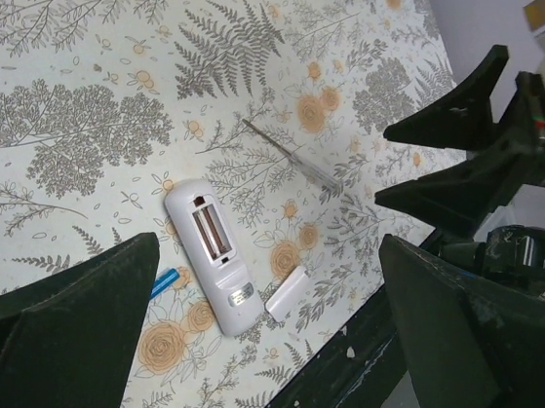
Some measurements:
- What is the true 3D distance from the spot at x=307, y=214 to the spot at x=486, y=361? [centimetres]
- 34.7cm
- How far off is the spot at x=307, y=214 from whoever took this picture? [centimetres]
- 42.5cm
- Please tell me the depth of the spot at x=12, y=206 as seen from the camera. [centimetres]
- 26.1cm
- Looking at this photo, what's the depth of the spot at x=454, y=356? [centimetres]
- 9.2cm
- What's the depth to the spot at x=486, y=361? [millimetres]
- 78mm
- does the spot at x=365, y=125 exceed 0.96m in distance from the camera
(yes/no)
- No
